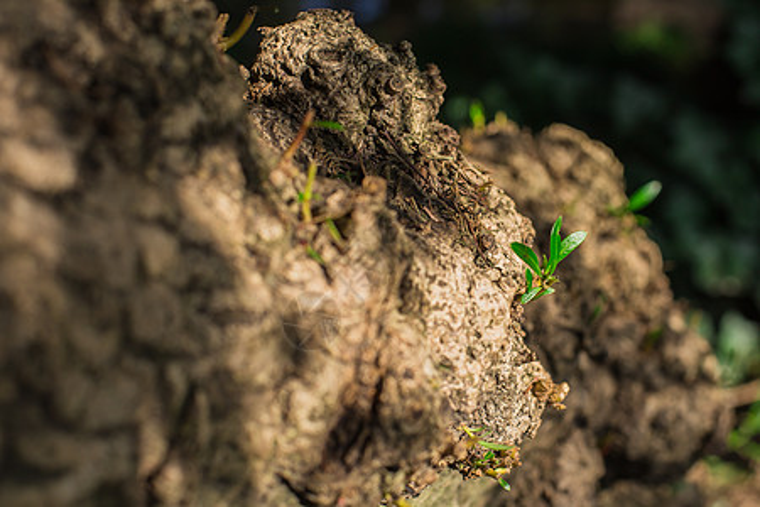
Question: longest dimension the green sprout at 546,264
[centimetres] No need to be exact.
Answer: 3

Question: Estimate depth: the green sprout at 546,264. [centimetres] No need to be exact.
Answer: 27

Question: Any idea how wide the green sprout at 546,264 is? [centimetres] No need to be exact.
Answer: 2

